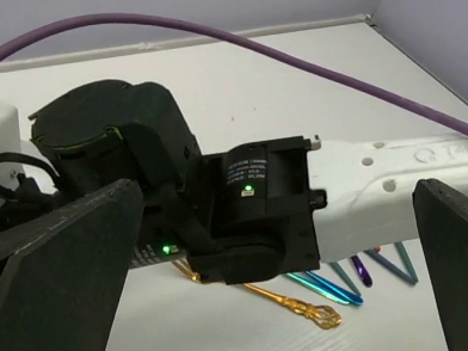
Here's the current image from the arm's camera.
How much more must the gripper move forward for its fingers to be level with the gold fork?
Approx. 0.080m.
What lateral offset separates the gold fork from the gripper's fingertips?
Right: 0.037m.
